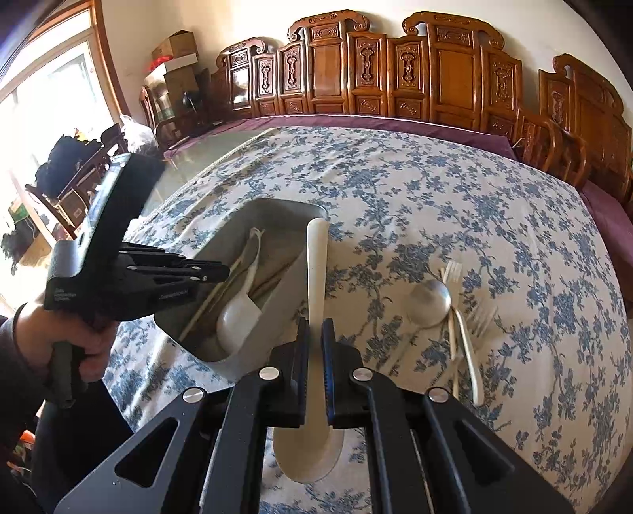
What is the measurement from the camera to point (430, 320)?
0.718 ft

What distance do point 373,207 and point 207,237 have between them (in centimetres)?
26.9

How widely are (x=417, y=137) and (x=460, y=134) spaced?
0.536 m

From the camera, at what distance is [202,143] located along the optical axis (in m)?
0.830

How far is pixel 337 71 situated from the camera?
1036 mm

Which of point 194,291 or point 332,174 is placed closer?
point 194,291

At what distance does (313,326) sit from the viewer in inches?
4.82

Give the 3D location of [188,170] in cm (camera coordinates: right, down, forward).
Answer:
(-38.5, -29.6, 63.0)

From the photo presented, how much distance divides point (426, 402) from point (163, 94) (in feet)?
7.316

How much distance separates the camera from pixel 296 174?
461 millimetres

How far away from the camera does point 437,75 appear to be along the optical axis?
2.608 ft

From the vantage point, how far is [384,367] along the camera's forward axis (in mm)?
199

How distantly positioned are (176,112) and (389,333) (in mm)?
2072

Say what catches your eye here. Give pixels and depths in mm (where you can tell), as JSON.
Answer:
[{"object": "white plastic spoon", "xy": [316, 269]}, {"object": "blue-flowered tablecloth", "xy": [435, 185], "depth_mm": 374}]

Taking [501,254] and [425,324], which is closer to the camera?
[425,324]

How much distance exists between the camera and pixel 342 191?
38.4cm

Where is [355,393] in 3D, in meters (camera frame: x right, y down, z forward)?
(0.014, 0.043, 0.074)

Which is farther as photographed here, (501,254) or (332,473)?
(501,254)
